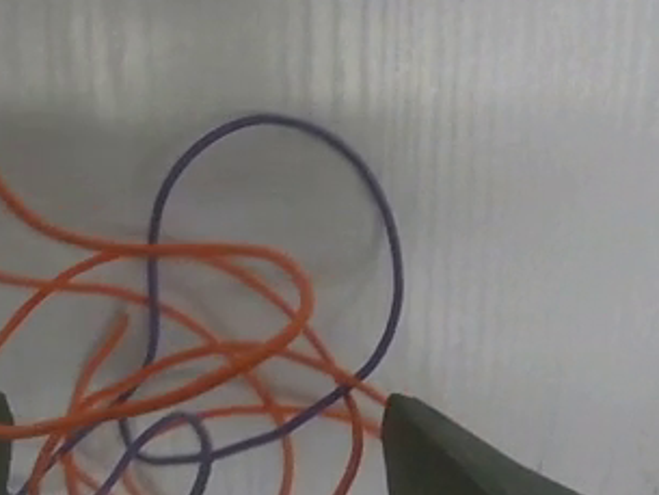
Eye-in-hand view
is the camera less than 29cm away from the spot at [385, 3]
yep

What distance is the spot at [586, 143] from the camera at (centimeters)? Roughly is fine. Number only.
17

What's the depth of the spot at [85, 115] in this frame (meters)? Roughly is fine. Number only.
0.16

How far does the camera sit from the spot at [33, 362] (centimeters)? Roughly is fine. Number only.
17

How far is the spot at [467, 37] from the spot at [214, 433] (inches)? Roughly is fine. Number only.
4

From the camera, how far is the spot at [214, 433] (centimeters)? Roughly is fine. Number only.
17

